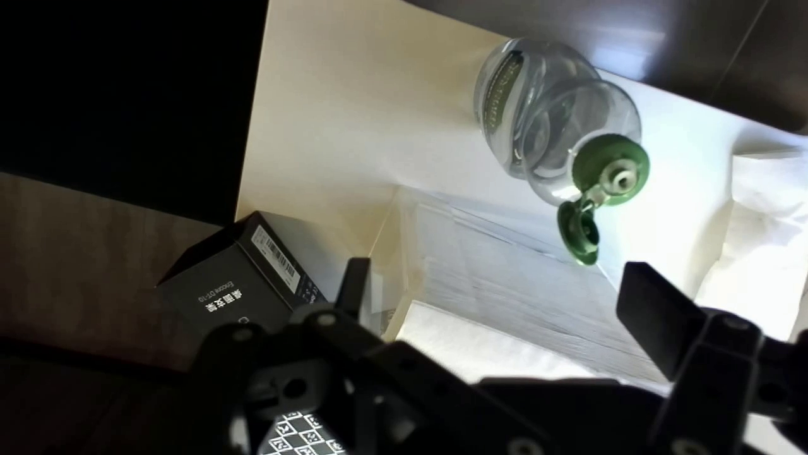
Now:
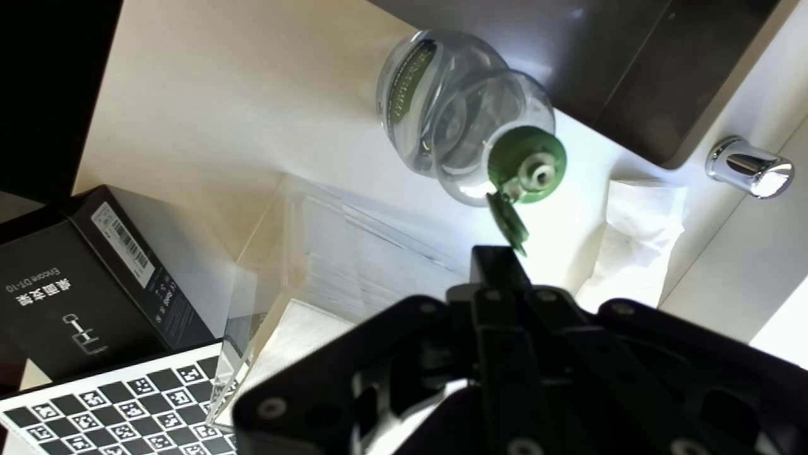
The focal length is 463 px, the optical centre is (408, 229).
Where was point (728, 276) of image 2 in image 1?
out of view
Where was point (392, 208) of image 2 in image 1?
[498, 206]
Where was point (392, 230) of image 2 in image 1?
[500, 228]
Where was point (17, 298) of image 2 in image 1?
[206, 306]
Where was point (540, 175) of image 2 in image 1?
[621, 181]
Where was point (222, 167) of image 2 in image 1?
[345, 186]
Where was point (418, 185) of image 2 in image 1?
[519, 184]
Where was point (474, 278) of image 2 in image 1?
moved
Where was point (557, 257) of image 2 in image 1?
[677, 241]
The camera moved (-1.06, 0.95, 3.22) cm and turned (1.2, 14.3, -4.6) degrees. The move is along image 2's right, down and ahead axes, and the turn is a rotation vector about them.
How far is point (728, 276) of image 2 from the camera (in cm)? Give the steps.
Same point in image 1: out of view, so can't triangulate
Depth by eye ≈ 49.6 cm
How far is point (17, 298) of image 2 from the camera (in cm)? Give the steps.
Same point in image 1: (206, 306)
Lens distortion: small
Corrected for the turn = (206, 306) rotated by (-1.2, -14.3, 4.6) degrees = (39, 305)
Parallax in x = 39 − 17 = 22 px
Pixels from centre = 39 − 408 = -369 px
Depth = (focal length × move right − pixels from centre × move ahead) / parallax = (463 × (-1.06) − (-369) × 3.22) / 22 = (-490.78 − (-1188.18)) / 22 = 697.4 / 22 = 31.7 cm
